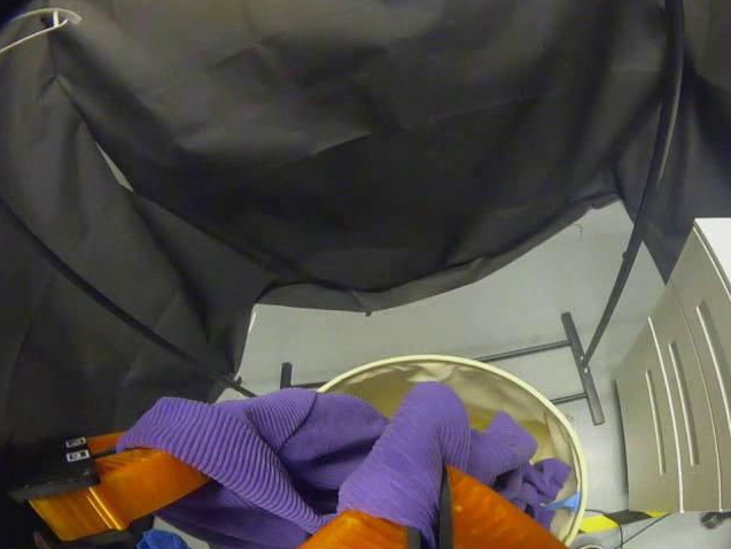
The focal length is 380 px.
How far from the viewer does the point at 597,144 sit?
0.793 m

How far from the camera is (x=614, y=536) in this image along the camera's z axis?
1.544ft

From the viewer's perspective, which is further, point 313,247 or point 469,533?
point 313,247

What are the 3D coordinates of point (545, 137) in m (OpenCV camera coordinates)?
(0.427, -0.401, 0.773)

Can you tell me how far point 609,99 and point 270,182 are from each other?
2.958 feet

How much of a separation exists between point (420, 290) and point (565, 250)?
484mm

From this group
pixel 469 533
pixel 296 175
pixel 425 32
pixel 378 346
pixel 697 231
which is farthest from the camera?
pixel 378 346

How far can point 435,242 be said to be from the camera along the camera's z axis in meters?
0.998

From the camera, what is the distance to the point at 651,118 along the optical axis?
69.5cm

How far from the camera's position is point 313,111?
2.424 feet

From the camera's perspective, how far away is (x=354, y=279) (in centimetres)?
108.0

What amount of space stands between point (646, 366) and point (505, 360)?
1.461 ft

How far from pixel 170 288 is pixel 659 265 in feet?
4.934

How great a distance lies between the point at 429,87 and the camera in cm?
68.4

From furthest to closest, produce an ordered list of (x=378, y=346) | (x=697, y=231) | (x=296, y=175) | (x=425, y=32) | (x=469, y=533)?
(x=378, y=346), (x=296, y=175), (x=425, y=32), (x=697, y=231), (x=469, y=533)

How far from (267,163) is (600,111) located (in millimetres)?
852

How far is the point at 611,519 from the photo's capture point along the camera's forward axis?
504mm

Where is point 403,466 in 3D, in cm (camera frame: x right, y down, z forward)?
(1.1, 7.8, 11.4)

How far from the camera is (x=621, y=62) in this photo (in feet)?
1.983

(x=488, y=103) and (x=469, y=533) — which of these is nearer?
(x=469, y=533)

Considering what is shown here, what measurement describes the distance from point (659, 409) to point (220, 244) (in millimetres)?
1132

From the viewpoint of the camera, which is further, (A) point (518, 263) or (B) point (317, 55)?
(A) point (518, 263)

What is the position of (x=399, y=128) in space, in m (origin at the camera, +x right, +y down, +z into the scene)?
(0.064, -0.369, 0.753)
